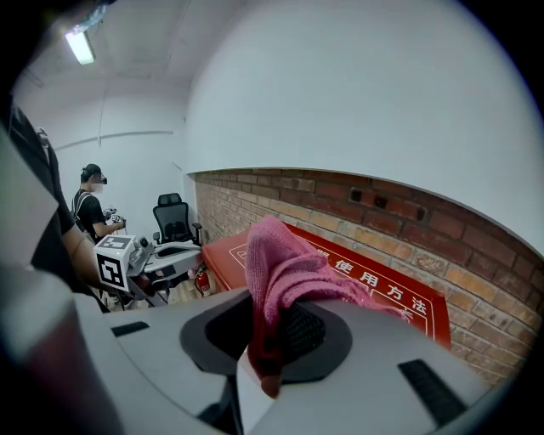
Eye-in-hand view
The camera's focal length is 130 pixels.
<question>From where this photo was taken, how far away is pixel (x=275, y=196)? (in cm) Tell me briefly.</question>
<answer>That's 62.8 centimetres.</answer>
<question>Compute the depth difference, pixel (x=281, y=217) minus pixel (x=303, y=300). (in cm) Tell me briefly.</question>
<answer>Close to 55.2 centimetres.</answer>
<question>What's the camera's distance to pixel (x=365, y=155)? (in cm) Tell me briefly.</question>
<answer>Close to 21.7 centimetres.</answer>
<question>I'd like the distance from the camera to pixel (x=223, y=228). (in cm) Tell me briefly.</question>
<answer>It's 125.2 centimetres away.</answer>
<question>Looking at this photo, what's the depth of pixel (x=185, y=251)? (in cm) Tell me briefly.</question>
<answer>Looks like 20.9 centimetres.</answer>
